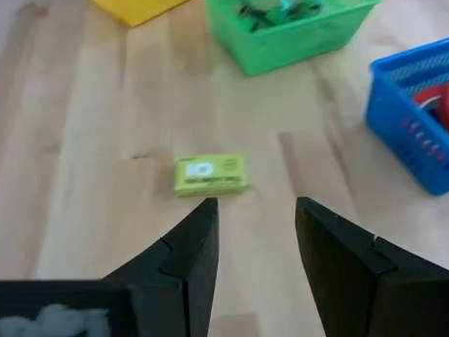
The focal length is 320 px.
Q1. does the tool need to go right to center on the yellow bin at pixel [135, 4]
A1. no

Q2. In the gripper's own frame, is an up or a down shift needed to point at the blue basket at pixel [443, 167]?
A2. down

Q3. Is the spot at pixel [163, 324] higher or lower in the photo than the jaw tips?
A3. lower

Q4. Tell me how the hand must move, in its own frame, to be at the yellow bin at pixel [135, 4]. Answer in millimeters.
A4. left: 115 mm, up: 95 mm, forward: 271 mm

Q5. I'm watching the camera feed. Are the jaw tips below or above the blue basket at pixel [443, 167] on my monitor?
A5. below

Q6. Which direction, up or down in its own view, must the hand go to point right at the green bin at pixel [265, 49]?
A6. up

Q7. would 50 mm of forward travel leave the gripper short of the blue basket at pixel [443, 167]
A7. yes

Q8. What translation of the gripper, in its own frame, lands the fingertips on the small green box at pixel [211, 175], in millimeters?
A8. left: 28 mm, down: 35 mm, forward: 116 mm

